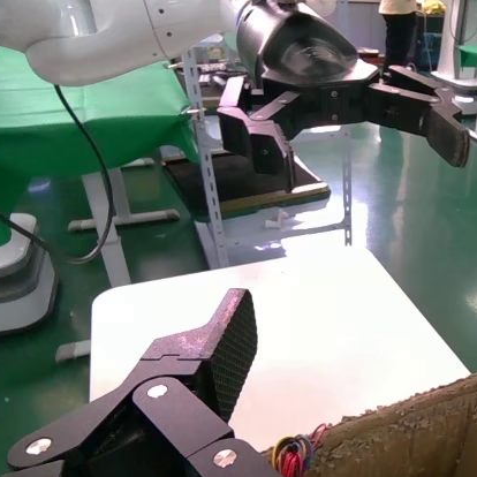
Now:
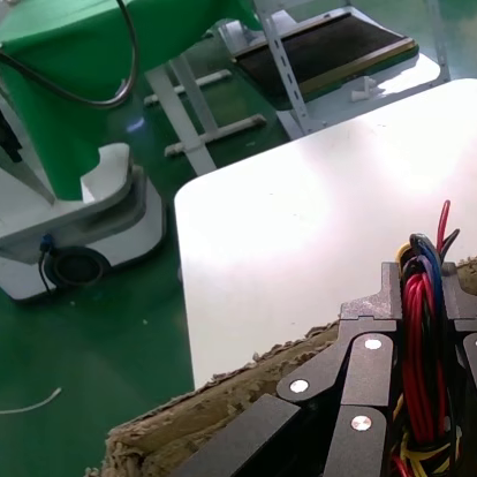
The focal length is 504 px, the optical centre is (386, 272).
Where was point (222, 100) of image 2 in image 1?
[140, 187]
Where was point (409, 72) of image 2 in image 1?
[319, 211]
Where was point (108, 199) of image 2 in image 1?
[2, 269]
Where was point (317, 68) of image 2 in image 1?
[239, 192]
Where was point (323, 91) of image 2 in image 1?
[240, 213]
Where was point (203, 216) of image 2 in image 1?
[117, 326]
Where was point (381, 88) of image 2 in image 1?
[293, 220]
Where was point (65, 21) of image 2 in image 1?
[20, 121]
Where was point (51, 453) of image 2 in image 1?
out of view
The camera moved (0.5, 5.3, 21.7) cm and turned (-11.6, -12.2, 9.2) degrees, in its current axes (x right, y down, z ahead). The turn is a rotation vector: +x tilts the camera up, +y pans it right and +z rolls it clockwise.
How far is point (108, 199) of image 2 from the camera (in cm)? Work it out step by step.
Same point in image 1: (2, 269)
Lens distortion: too large to triangulate
Depth by eye ≈ 168.4 cm
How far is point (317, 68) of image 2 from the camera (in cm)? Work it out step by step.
Same point in image 1: (239, 192)
Lens distortion: small
Corrected for the turn = (239, 192) rotated by (11.6, 12.2, -9.2) degrees = (327, 105)
Shift in y = 105 - 68 = 37 px
Pixels from centre = 105 - 272 = -167 px
Depth = (focal length · move down - pixels from centre · move ahead) / shift = (504 · 5.3 - (-167) · 21.7) / 37 = (2671.2 - (-3623.9)) / 37 = 6295.1 / 37 = 170.1 cm
